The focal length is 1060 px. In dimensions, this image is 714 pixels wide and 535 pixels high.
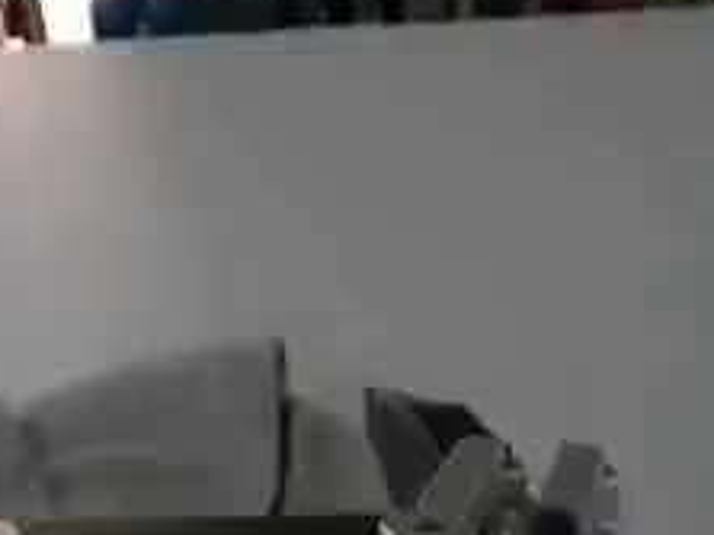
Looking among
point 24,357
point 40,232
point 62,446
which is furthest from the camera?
point 40,232

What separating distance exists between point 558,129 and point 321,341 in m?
0.197

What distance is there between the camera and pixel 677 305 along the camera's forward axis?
1.467ft

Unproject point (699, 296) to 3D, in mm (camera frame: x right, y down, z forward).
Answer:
(131, 10, 452)

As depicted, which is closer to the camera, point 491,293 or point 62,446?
point 62,446

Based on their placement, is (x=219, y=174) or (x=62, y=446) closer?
(x=62, y=446)

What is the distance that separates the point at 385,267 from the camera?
0.474 metres

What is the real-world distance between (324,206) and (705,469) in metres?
0.210

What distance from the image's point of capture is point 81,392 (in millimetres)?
399

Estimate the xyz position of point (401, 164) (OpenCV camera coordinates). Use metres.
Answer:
(0.020, -0.052, 0.543)

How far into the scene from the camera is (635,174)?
524 millimetres

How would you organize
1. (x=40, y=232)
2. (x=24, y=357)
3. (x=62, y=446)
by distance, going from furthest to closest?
1. (x=40, y=232)
2. (x=24, y=357)
3. (x=62, y=446)

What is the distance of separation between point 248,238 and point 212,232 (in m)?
0.019

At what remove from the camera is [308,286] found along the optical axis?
0.464m

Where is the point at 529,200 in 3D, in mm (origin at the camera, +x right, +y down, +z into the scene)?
(76, -32, 511)

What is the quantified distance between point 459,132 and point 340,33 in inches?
5.66

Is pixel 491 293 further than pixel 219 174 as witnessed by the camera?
No

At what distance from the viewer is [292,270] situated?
476mm

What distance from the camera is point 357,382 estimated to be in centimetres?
41.4

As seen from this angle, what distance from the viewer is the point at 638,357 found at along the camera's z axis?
0.423 meters

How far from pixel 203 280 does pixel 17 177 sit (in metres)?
0.154

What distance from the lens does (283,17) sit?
1.443 meters

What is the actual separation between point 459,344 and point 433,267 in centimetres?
5.1
